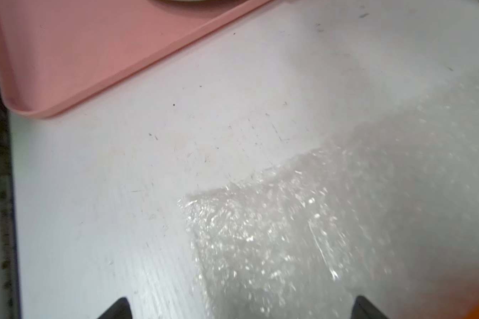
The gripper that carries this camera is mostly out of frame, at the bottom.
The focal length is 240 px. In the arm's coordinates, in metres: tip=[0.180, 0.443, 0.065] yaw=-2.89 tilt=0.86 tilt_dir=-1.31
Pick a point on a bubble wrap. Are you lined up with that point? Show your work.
Bubble wrap: at (428, 214)
Where the gripper would land, going straight down: (243, 298)
Error right in the picture ≈ 0.123 m
Error up in the picture ≈ 0.049 m
Picture right, in the arm's axes = (cos(yaw), sin(yaw)) = (cos(-2.89), sin(-2.89)) = (-0.969, -0.249)
Picture up, in the arm's axes = (-sin(yaw), cos(yaw)) = (0.249, -0.969)
Move = error right × picture right + error up × picture up = 0.123 × (-0.969, -0.249) + 0.049 × (0.249, -0.969) = (-0.107, -0.078) m
Goal = tip + move = (0.180, 0.443) + (-0.107, -0.078) = (0.073, 0.365) m
Length of the move = √((-0.107)² + (-0.078)²) = 0.132 m
Lined up (within 0.02 m)? 0.132 ≥ 0.02, so no
